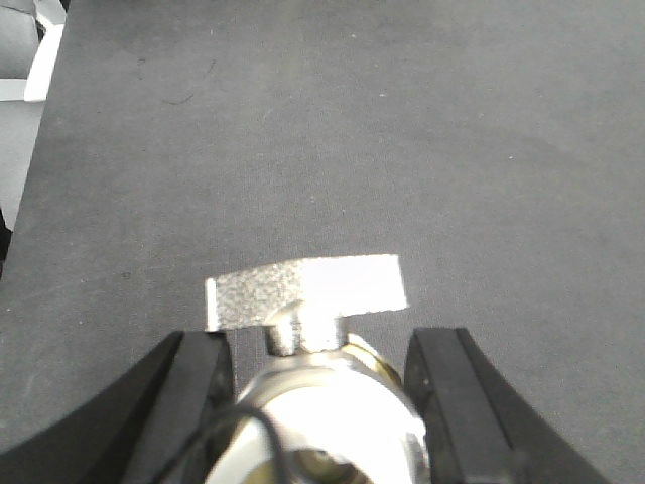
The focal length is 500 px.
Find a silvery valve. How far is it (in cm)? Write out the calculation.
Location: (300, 297)
Opposite edges: (206, 317), (405, 294)
Size in the image = √((405 − 206)² + (317 − 294)²) = 200 px
Actual size ≈ 4.5 cm
Distance from the camera = focal length × actual size ÷ size in the image = 500 × 4.5 ÷ 200 = 11.2 cm
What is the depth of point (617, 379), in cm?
44.1
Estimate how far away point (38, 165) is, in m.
0.594
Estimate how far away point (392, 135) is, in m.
0.604
